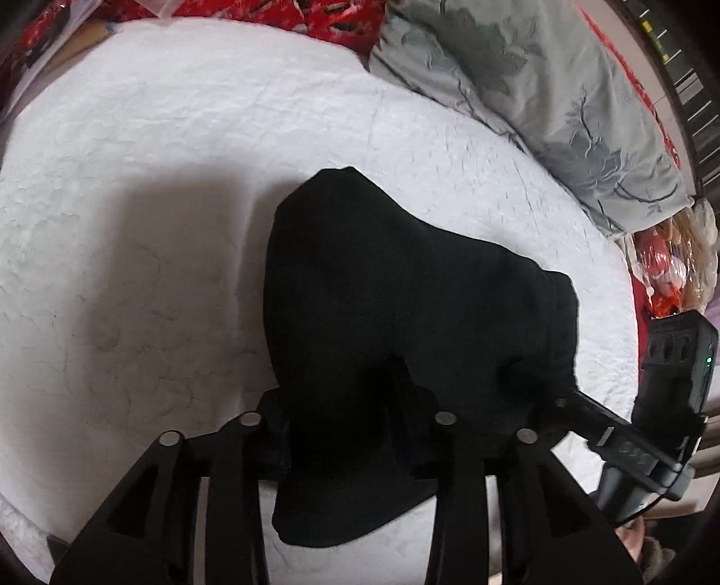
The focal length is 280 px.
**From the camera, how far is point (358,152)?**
17.8 centimetres

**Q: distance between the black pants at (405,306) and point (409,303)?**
0.3 centimetres

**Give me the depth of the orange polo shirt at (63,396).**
I can't find the orange polo shirt in this picture.

